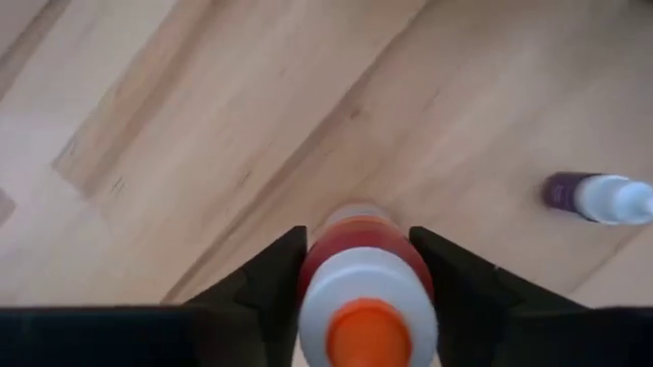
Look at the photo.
### Determine whether the orange bottle at (366, 291) or the spot at (234, 38) is closer to the camera.
orange bottle at (366, 291)

### closest to cam between the spot at (435, 252) and the spot at (165, 117)?
spot at (435, 252)

### What's the depth to the worktop at (203, 122) (millimetres)? Number only.
162

### Please estimate how far the spot at (329, 18) lies from the orange bottle at (366, 291). Use millimetres. Number only.
133

### Please report the distance between the lens and the spot at (329, 18). Use millimetres. Number only.
153

### Find the real distance, not the image one, between the spot at (165, 117) and the spot at (504, 184). Use millimetres. Number only.
166

### what is distance between the worktop at (203, 122) and the spot at (529, 259)
Use millimetres. Number only.
169

### So how far away from us is the spot at (504, 184) in this picture (millimetres)? Number only.
152

